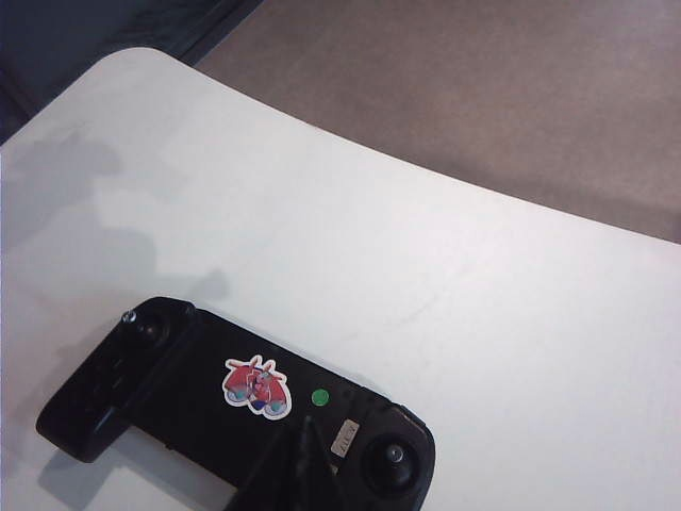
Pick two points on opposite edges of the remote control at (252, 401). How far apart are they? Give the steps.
Real size ≈ 21.3 cm
Opposite edges: (75, 370), (431, 434)
Size in the image = √((431 − 75)² + (434 − 370)²) = 362 px
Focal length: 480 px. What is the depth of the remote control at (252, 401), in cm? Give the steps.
Distance = focal length × real size / size in the image = 480 × 21.3 / 362 = 28.2 cm
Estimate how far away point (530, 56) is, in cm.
161.4
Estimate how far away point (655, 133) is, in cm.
140.0
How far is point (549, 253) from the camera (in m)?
0.351
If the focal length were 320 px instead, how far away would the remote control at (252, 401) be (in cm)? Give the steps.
Distance = focal length × real size / size in the image = 320 × 21.3 / 362 = 18.8 cm
